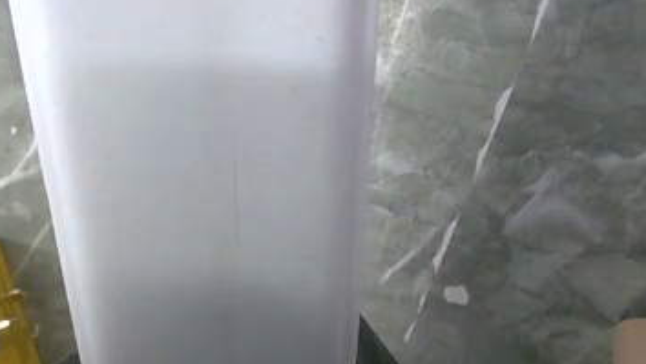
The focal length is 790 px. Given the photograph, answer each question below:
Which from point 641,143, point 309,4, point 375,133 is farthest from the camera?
point 375,133

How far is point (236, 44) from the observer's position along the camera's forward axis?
0.069 metres

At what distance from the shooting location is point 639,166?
0.216 m

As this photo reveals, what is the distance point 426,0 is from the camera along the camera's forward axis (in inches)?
8.98

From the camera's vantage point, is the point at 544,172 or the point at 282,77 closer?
the point at 282,77

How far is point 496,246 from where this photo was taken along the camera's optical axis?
0.755ft

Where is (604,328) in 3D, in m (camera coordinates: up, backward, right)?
(-0.041, -0.224, 0.078)

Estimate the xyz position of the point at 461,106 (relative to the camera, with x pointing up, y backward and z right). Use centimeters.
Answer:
(2.1, -22.9, 3.9)

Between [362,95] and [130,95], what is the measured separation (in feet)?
0.069

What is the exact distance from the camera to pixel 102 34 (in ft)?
0.221

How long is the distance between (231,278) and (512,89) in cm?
16.0

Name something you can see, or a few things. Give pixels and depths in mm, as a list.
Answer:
- white socket strip [197,57]: 69 mm

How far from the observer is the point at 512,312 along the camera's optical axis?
231 millimetres

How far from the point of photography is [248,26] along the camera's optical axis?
68 millimetres

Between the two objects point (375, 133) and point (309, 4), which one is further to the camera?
point (375, 133)

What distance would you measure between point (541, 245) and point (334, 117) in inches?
6.54

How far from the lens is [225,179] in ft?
0.245

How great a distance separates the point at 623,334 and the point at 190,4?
172 mm
